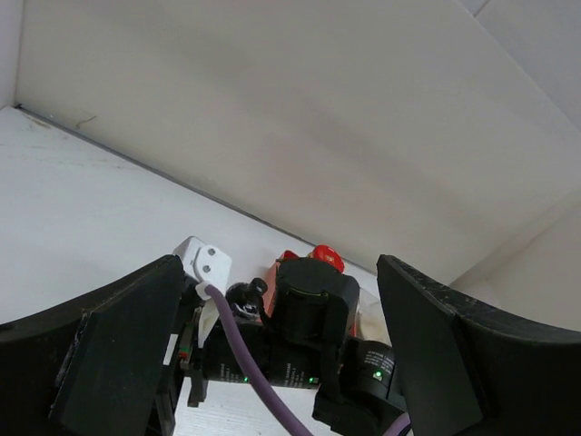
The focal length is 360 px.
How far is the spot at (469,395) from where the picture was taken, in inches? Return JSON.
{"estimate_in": 2.9}
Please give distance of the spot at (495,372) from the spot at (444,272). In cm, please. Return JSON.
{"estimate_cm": 104.8}
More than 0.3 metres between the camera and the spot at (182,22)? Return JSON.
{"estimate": true}
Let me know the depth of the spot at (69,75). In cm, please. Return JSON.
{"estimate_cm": 60.6}
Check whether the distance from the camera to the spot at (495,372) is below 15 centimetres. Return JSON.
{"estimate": true}
